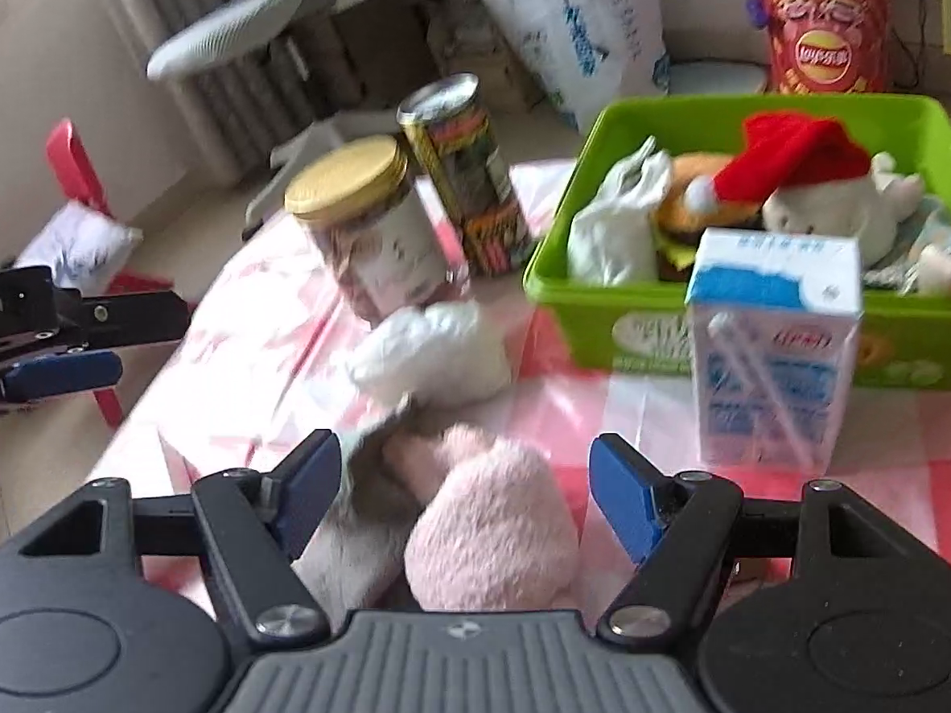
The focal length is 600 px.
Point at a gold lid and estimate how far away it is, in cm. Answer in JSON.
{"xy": [357, 175], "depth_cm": 36.2}
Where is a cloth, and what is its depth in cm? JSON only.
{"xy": [245, 379], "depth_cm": 42.8}
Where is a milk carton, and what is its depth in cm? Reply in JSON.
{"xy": [772, 307], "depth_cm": 18.0}
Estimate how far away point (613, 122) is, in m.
0.400
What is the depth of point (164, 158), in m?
1.590
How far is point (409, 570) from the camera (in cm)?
22.3
